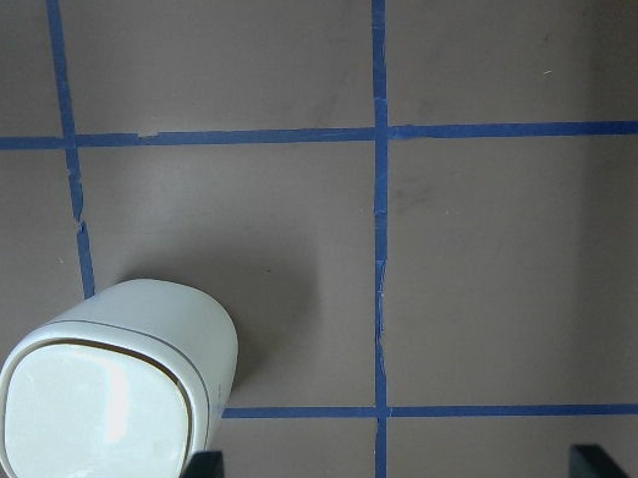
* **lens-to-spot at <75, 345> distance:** 0.34 metres
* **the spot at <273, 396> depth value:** 0.49 metres
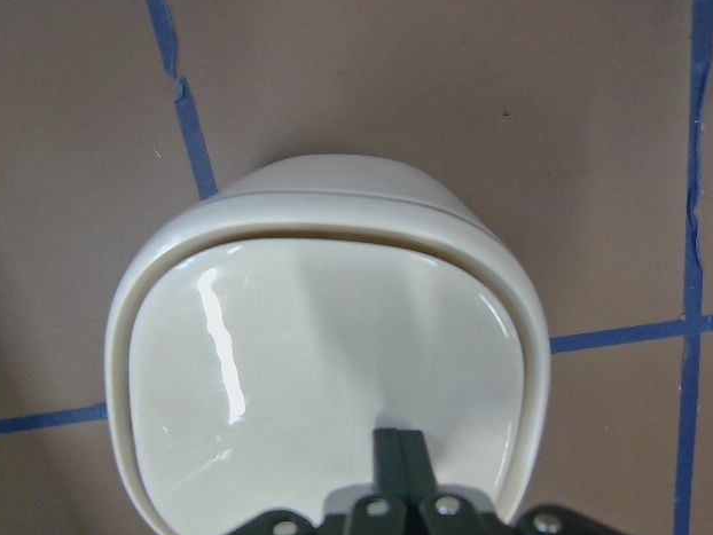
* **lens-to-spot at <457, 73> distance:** 0.25 metres
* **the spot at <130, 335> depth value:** 0.15 metres
